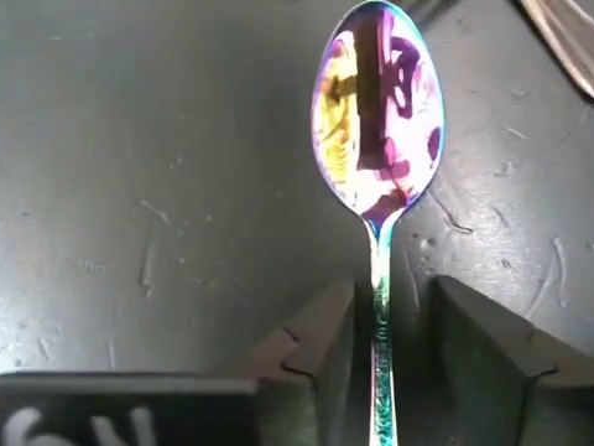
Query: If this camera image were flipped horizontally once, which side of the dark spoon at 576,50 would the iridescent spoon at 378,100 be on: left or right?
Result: Right.
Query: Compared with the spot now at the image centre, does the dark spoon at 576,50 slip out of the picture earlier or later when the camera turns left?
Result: Earlier.
